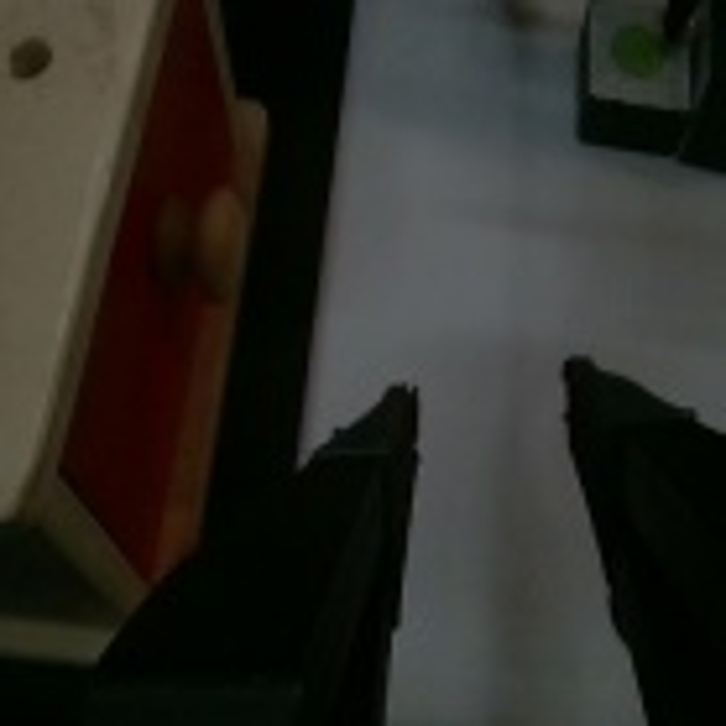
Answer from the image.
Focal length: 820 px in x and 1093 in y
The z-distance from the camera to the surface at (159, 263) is 0.219 m.
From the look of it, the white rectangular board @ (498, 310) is 0.275 m from the camera.
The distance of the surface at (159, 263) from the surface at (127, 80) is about 0.051 m.
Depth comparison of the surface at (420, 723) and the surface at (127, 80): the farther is the surface at (420, 723).
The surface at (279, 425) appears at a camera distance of 0.268 m.
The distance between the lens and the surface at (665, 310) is 0.272 m.
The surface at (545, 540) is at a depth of 0.250 m.
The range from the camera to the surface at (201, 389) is 0.261 m.
